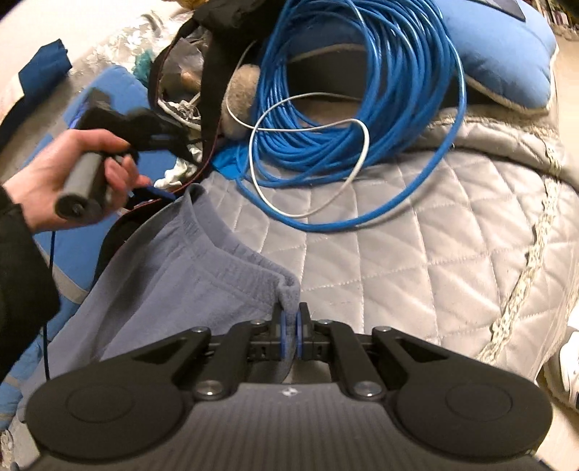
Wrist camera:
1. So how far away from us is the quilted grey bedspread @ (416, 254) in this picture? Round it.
approx. 16 cm
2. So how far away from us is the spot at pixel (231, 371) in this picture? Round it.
approx. 6 cm
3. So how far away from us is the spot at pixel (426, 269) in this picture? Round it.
approx. 15 cm
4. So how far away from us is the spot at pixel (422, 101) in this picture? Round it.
approx. 19 cm
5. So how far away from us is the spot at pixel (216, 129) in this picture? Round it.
approx. 41 cm
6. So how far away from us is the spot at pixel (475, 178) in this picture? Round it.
approx. 17 cm
